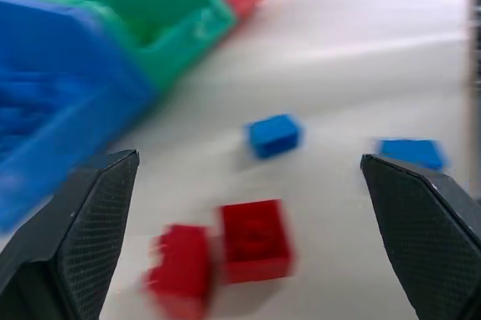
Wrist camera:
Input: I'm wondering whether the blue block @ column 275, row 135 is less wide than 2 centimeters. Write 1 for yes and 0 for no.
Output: 0
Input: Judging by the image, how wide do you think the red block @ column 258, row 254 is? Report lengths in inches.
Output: 1.1 inches
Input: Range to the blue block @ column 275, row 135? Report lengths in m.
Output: 0.218 meters
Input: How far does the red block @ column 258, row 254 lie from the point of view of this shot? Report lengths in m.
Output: 0.153 meters
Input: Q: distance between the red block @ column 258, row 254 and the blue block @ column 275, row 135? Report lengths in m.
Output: 0.088 meters
